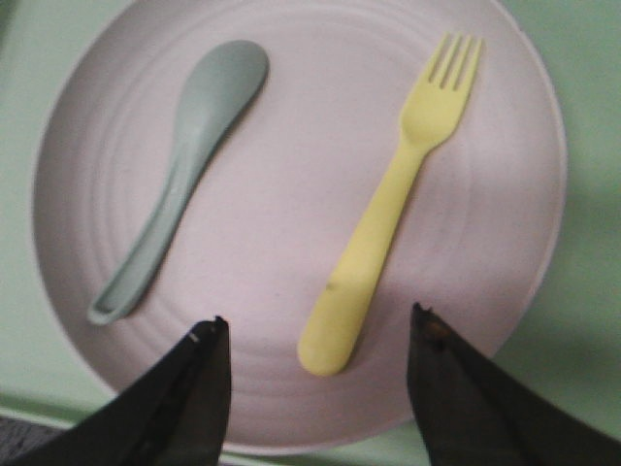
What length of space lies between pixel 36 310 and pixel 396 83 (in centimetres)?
20.4

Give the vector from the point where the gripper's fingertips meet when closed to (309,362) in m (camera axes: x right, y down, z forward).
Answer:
(-0.002, 0.026, 0.081)

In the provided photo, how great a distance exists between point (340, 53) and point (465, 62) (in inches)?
2.32

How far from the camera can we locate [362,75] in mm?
231

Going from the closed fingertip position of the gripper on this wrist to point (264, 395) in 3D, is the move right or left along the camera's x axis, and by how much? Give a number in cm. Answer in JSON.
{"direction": "left", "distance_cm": 2.0}

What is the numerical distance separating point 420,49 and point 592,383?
16.0 cm

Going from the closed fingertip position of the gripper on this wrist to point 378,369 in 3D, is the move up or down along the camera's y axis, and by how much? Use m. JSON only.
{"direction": "down", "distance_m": 0.026}

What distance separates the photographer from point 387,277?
8.21 inches

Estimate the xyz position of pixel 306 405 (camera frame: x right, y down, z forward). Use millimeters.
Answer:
(0, 71, 187)

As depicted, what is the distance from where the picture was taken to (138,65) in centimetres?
23.8

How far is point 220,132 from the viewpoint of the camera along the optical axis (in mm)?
225

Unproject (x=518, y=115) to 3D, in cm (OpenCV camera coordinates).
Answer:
(8.7, -4.4, 19.9)

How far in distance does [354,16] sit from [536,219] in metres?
0.128

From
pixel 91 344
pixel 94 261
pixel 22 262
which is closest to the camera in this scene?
pixel 91 344

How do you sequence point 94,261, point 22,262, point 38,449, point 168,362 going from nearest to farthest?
point 38,449 < point 168,362 < point 94,261 < point 22,262

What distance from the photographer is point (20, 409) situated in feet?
0.712

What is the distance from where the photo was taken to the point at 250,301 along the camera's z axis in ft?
0.701

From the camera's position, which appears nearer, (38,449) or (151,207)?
(38,449)

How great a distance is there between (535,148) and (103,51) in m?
0.199

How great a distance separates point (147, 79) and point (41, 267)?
10.3 centimetres

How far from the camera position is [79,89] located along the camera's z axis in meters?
0.227

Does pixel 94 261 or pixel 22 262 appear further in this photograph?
pixel 22 262

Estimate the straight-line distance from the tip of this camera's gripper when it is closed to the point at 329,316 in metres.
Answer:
0.083

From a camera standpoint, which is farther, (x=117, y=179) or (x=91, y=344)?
(x=117, y=179)

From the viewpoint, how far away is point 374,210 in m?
0.208

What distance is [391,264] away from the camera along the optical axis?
209mm

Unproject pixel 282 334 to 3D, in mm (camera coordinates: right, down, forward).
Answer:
(-11, 49, 210)
